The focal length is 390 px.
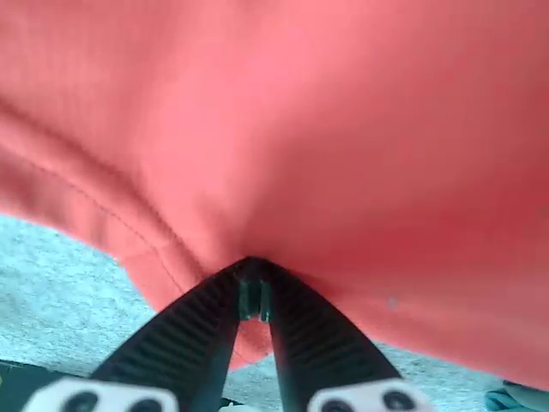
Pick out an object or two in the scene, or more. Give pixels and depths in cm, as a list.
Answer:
- red cloth shirt (309,129): 9.4 cm

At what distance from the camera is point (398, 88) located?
0.283ft

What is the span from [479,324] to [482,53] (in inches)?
3.87

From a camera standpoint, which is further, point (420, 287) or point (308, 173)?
point (420, 287)

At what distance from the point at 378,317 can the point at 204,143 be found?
0.283 ft

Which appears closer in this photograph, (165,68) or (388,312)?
(165,68)

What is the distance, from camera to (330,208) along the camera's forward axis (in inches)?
4.29

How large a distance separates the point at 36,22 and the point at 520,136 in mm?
112

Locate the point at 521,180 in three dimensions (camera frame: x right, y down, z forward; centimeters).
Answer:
(6.1, -0.7, 9.8)

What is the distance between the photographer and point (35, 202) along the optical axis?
124 mm

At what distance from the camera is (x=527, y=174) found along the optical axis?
0.097 metres

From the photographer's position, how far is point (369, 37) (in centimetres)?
7.9

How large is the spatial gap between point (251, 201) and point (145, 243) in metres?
0.049

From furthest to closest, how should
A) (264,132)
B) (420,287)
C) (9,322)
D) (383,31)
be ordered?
(9,322), (420,287), (264,132), (383,31)

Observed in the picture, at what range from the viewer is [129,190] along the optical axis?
11.8cm

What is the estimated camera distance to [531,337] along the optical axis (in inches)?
5.65

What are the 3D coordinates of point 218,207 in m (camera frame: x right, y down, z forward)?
(-0.019, 0.000, 0.115)

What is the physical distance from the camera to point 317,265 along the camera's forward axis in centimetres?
12.6
